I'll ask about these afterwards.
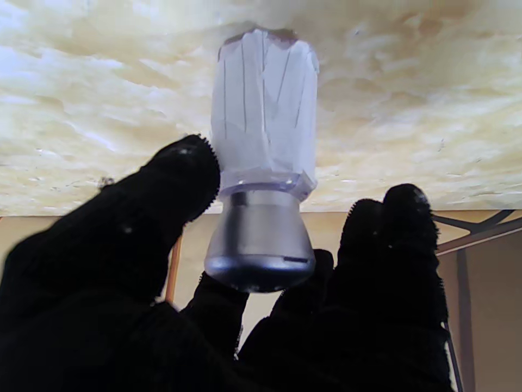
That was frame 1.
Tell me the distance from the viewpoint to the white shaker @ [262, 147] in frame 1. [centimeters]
9.5 centimeters
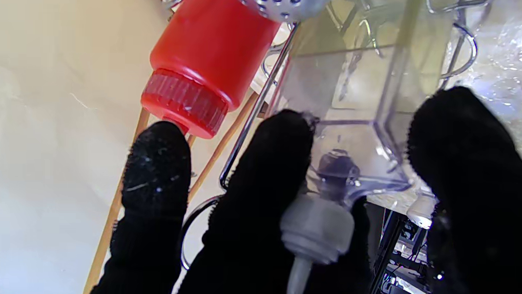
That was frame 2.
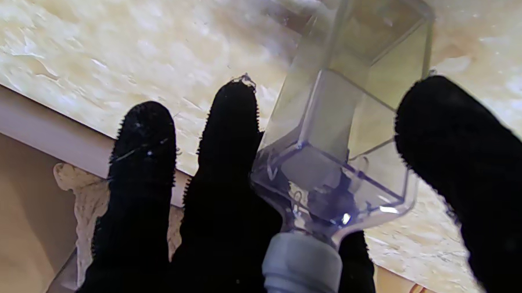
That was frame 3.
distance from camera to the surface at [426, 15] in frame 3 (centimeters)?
13.0 centimeters
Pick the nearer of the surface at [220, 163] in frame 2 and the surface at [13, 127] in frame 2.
the surface at [13, 127] in frame 2
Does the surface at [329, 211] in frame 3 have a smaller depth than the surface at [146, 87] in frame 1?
yes
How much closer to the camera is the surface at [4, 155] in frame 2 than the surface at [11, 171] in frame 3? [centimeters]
6.2 centimeters
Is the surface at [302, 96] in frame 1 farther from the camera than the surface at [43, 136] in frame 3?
no
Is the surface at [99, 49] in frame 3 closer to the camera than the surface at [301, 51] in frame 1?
no
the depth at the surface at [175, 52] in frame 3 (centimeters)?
22.9 centimeters
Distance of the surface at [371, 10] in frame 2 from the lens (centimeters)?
10.9 centimeters
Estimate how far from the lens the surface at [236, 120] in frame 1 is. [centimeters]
10.0 centimeters
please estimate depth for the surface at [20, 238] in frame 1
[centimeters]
41.6 centimeters
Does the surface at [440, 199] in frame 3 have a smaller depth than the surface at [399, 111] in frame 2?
no
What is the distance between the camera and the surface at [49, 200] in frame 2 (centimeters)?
27.4 centimeters
